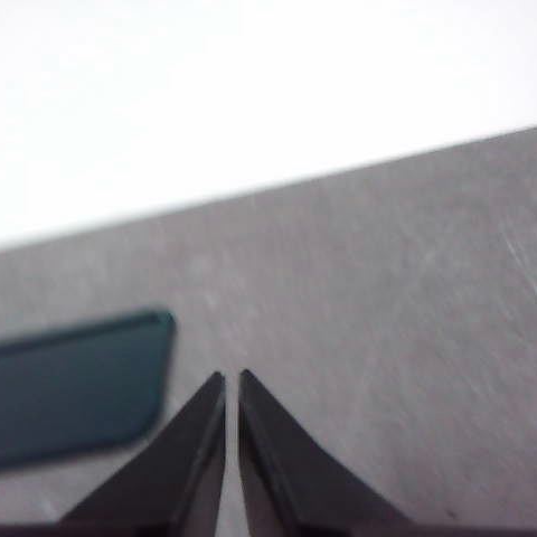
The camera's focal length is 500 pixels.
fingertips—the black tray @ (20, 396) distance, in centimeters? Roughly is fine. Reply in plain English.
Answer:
The black tray @ (20, 396) sits 35 cm from the gripper's fingertips.
